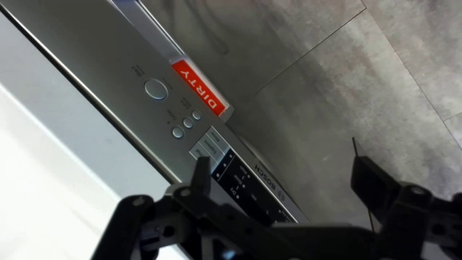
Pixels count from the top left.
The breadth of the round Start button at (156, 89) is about 2.2 cm.
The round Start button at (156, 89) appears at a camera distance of 23.7 cm.
